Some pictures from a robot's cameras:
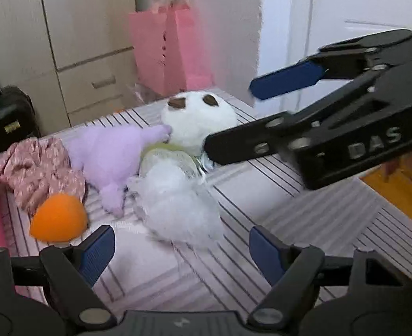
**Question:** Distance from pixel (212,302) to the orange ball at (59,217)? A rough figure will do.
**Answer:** 135 millimetres.

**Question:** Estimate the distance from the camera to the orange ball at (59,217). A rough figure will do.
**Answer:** 212 millimetres.

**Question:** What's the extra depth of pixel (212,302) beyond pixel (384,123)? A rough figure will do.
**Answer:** 114 millimetres.

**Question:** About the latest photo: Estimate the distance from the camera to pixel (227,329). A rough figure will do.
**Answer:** 58 millimetres.

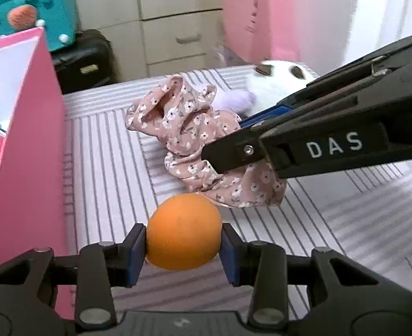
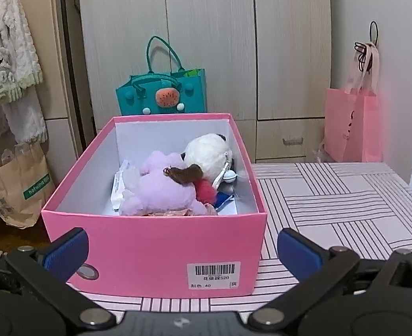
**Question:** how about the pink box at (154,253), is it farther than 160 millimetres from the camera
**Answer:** Yes.

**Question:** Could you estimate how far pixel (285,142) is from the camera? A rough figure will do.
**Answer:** 1309 millimetres.

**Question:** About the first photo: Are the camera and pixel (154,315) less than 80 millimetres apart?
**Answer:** Yes.

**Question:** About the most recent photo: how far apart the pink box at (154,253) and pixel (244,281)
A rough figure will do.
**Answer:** 94 millimetres.

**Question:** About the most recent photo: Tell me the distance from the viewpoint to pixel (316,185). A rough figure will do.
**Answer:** 491 millimetres.

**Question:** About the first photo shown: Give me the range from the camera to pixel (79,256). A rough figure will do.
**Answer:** 101 millimetres.

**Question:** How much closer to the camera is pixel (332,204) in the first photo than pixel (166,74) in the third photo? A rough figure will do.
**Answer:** 751 millimetres.

